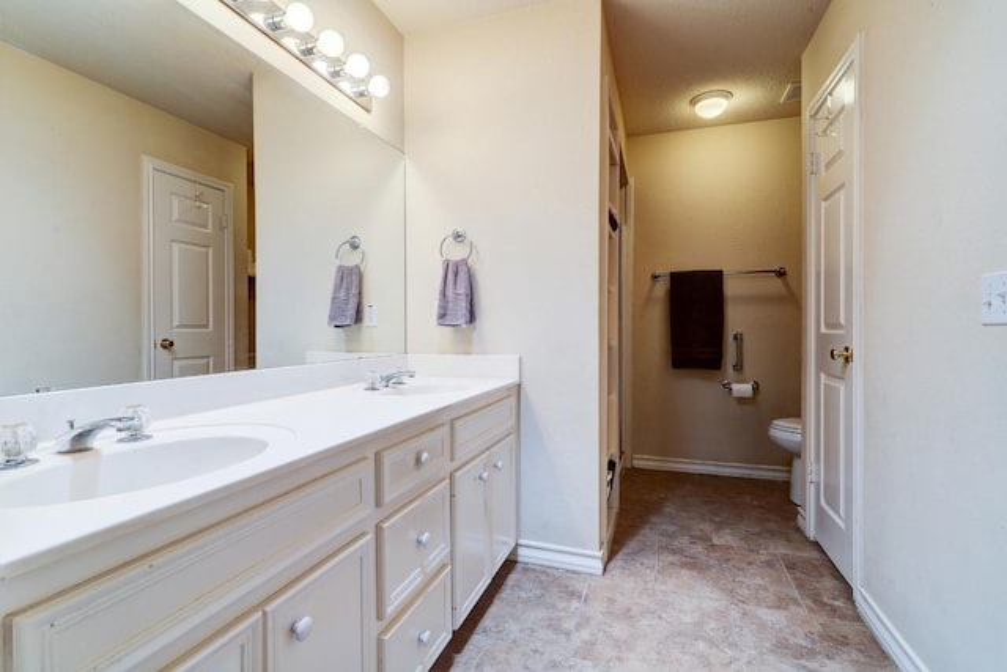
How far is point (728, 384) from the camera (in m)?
3.135
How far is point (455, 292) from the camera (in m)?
2.021
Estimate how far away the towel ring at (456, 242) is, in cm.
207.2
